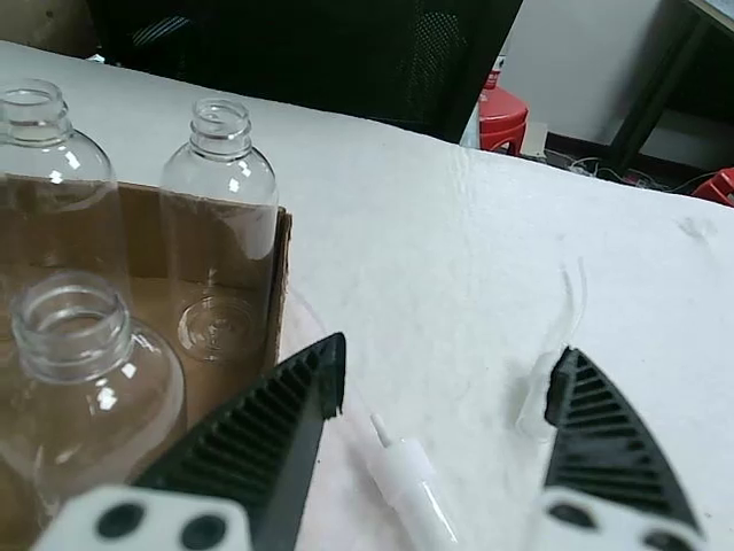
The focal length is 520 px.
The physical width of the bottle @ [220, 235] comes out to 0.039 m.
